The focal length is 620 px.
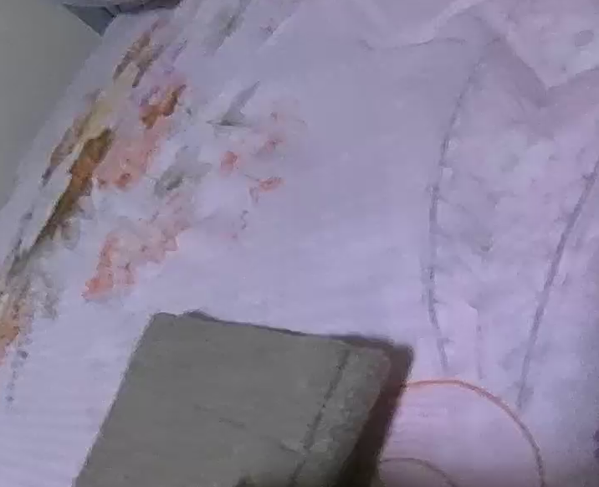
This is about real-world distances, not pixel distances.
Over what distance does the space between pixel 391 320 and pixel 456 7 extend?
142 millimetres

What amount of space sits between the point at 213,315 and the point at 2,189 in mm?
1452

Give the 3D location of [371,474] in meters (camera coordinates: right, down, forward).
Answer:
(0.018, 0.055, 0.141)

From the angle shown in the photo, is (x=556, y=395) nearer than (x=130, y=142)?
Yes

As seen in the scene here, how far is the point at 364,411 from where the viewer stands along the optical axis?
14.1cm

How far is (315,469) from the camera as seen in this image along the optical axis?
134mm

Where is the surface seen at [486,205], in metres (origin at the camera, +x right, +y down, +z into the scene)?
(0.052, -0.012, 0.168)

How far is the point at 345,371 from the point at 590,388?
0.06 meters

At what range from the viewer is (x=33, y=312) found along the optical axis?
448 mm

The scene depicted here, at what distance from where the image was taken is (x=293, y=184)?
0.825 feet

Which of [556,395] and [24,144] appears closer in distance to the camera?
[556,395]

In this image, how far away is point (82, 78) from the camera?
98.6cm

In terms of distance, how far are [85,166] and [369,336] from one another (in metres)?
0.45

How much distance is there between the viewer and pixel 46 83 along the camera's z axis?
1.49 meters

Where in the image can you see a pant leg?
(232, 410)

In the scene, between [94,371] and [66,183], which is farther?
[66,183]

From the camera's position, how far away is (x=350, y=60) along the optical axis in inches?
10.88

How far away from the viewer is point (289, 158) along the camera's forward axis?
10.52 inches
